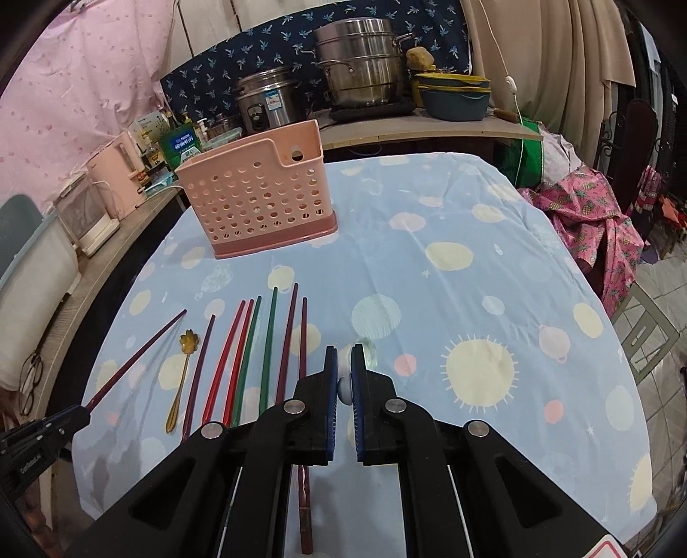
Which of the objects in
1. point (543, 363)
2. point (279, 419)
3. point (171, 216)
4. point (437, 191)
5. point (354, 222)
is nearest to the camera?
point (279, 419)

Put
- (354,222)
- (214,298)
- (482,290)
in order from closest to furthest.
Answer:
(482,290), (214,298), (354,222)

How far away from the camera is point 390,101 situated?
700mm

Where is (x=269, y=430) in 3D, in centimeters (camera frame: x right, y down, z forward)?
(-1.9, 3.6, 5.9)

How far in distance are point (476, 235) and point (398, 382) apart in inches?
8.19

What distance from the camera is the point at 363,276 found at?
0.28 m

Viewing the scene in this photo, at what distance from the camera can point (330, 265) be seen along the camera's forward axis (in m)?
0.30

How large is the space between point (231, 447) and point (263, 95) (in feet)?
3.29

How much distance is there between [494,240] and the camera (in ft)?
0.94

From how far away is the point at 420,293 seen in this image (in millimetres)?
252

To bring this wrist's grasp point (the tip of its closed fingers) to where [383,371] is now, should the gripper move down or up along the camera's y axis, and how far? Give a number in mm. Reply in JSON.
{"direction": "down", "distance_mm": 30}

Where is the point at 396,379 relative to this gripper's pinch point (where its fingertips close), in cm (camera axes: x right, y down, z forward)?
(3.9, 3.6, 7.1)

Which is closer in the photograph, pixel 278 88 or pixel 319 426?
pixel 319 426

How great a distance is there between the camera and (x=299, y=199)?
0.31 meters

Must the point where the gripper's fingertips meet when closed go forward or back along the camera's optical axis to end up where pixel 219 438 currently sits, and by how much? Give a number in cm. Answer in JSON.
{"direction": "back", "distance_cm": 7.5}

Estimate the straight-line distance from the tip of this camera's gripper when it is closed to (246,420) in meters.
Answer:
0.13

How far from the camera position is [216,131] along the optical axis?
36.01 inches

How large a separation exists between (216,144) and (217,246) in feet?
2.13

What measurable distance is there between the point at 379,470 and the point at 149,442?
22.7 cm

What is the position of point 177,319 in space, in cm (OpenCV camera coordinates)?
(-21.3, 3.9, 28.9)

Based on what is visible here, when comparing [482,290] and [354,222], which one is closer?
[482,290]

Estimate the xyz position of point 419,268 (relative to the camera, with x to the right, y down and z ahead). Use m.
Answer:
(0.078, -0.021, 0.273)

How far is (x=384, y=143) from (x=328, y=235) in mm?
428

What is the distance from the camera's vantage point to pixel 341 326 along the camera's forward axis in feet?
0.80

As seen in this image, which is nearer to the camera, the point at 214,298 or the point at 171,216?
the point at 214,298

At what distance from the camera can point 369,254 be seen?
301mm

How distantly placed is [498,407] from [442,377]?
53mm
